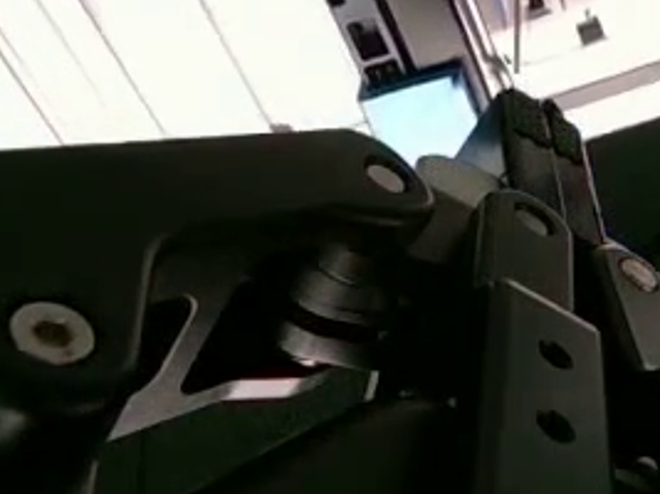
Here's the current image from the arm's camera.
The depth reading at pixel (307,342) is 4.4 in.
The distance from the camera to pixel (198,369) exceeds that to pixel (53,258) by 1.0 in.
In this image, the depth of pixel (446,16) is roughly 6.9 in.
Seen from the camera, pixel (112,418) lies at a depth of 3.0 in.
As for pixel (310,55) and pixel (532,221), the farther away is pixel (310,55).
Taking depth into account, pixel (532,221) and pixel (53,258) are 2.5 in apart.
